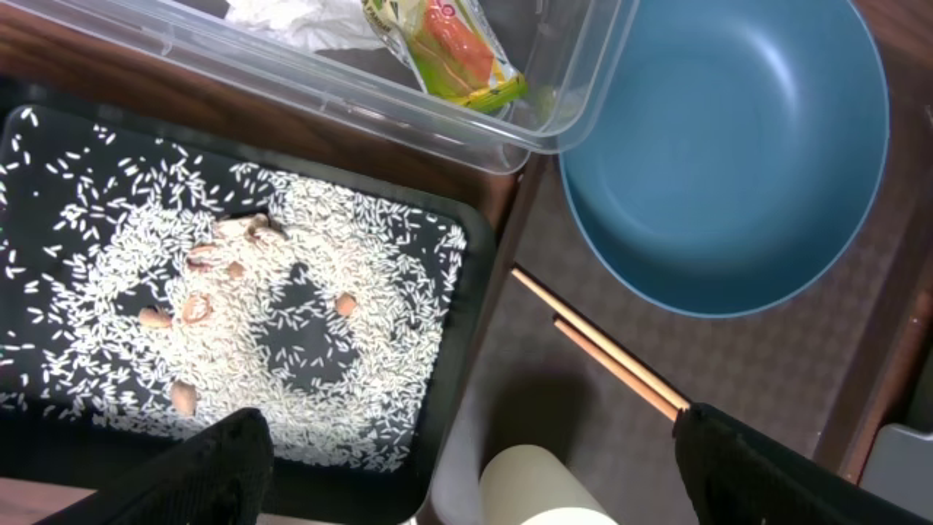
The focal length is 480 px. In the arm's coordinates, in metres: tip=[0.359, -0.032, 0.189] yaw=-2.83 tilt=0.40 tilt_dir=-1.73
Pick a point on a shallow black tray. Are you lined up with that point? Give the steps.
Shallow black tray: at (53, 452)
Spot straight below the gripper: (406, 285)
Error right in the picture ≈ -0.191 m
Error up in the picture ≈ -0.088 m
Picture right, in the arm's axes = (cos(yaw), sin(yaw)) = (cos(-2.83), sin(-2.83)) = (-0.952, -0.307)
Picture up, in the arm's axes = (-sin(yaw), cos(yaw)) = (0.307, -0.952)
Move = error right × picture right + error up × picture up = -0.191 × (-0.952, -0.307) + (-0.088) × (0.307, -0.952) = (0.155, 0.142) m
Target = tip + move = (0.359, -0.032) + (0.155, 0.142) = (0.514, 0.110) m
Distance to move = √(0.155² + 0.142²) = 0.210 m
Lined up (within 0.02 m)? 0.210 ≥ 0.02, so no
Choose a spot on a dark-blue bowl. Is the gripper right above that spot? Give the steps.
Dark-blue bowl: at (723, 169)
Spot straight below the gripper: (406, 285)
Error right in the picture ≈ 0.207 m
Error up in the picture ≈ 0.075 m
Picture right, in the arm's axes = (cos(yaw), sin(yaw)) = (cos(-2.83), sin(-2.83)) = (-0.952, -0.307)
Picture up, in the arm's axes = (-sin(yaw), cos(yaw)) = (0.307, -0.952)
Move = error right × picture right + error up × picture up = 0.207 × (-0.952, -0.307) + 0.075 × (0.307, -0.952) = (-0.174, -0.135) m
Target = tip + move = (0.359, -0.032) + (-0.174, -0.135) = (0.185, -0.167) m
Distance to move = √((-0.174)² + (-0.135)²) = 0.220 m
Lined up (within 0.02 m)? 0.220 ≥ 0.02, so no
